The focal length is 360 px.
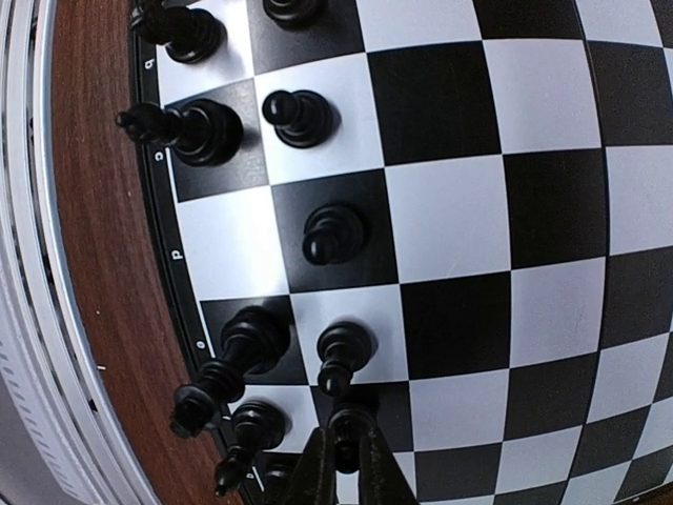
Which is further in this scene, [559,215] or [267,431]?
[267,431]

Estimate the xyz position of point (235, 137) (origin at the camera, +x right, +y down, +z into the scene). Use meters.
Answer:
(-0.029, -0.031, 0.092)

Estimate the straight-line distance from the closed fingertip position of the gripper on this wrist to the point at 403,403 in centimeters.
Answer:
2.3

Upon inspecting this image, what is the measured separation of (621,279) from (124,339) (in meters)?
0.20

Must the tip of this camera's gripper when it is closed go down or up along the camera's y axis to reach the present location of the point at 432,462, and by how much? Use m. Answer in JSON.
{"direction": "down", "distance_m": 0.021}

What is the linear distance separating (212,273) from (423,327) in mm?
65

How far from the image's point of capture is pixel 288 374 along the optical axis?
0.356 feet

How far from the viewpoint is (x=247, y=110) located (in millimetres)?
92

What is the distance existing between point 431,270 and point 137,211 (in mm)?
110

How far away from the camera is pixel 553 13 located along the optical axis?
73mm

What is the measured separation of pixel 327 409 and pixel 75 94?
0.547 feet

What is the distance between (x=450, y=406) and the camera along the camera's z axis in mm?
103

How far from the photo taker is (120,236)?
128 mm

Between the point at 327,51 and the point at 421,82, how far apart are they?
0.086 feet

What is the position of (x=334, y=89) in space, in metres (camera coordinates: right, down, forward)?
(-0.002, -0.042, 0.088)

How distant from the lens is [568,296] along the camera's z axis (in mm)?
90

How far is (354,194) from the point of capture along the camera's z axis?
9.3 centimetres

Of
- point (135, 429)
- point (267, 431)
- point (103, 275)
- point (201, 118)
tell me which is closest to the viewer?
point (201, 118)

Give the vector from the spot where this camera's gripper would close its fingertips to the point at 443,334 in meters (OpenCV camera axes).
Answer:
(0.027, -0.030, 0.006)

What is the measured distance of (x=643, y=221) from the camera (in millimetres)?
81

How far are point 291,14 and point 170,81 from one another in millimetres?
43

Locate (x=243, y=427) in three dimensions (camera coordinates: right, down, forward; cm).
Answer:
(-3.2, 5.8, 10.4)

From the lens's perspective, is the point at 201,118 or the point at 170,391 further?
the point at 170,391

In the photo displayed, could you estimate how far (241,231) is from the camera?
10.0 cm

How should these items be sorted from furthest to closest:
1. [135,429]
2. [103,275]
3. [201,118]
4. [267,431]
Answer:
[135,429]
[103,275]
[267,431]
[201,118]

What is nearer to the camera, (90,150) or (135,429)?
(90,150)

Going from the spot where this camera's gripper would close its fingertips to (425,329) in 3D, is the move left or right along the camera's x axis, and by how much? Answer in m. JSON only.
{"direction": "right", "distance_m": 0.022}
